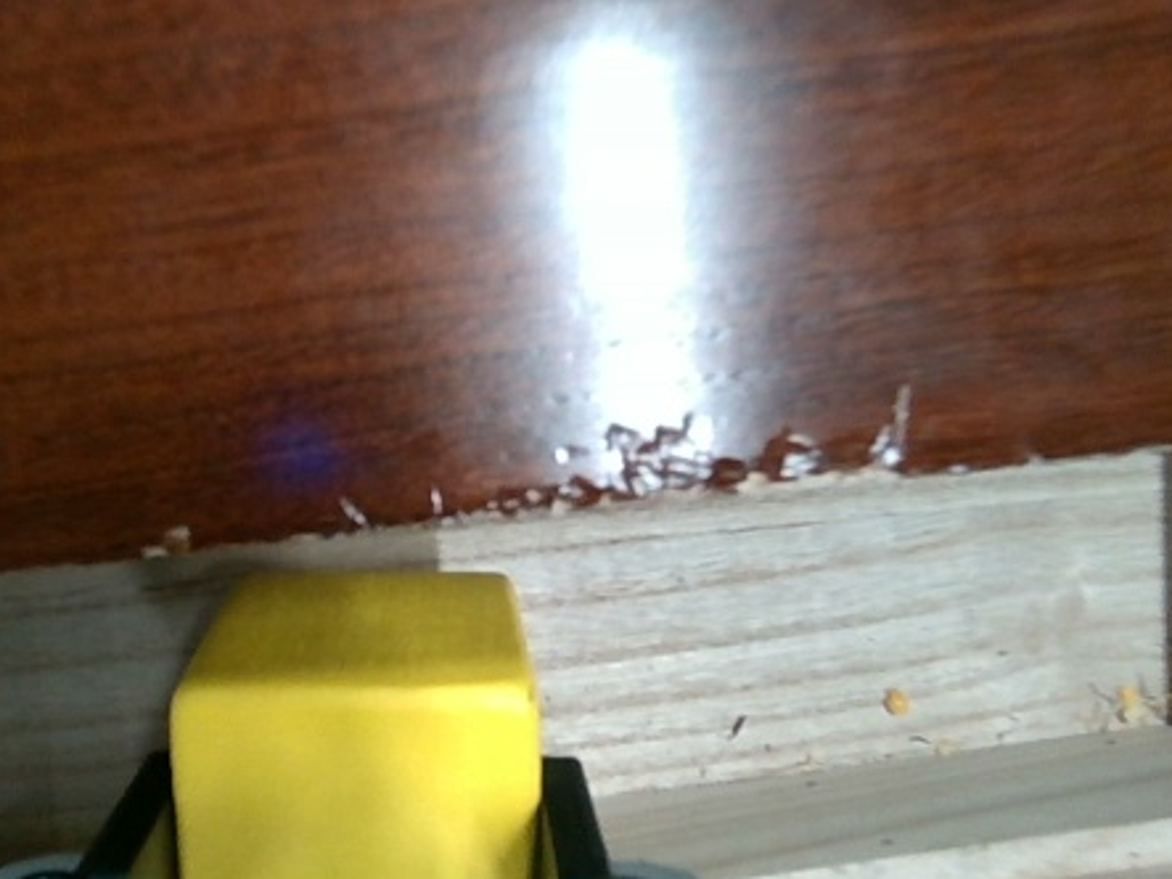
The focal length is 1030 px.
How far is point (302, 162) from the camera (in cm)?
12.1
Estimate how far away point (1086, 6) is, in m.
0.128
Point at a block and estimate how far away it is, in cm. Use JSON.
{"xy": [355, 785], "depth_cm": 13.7}
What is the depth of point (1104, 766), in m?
0.213
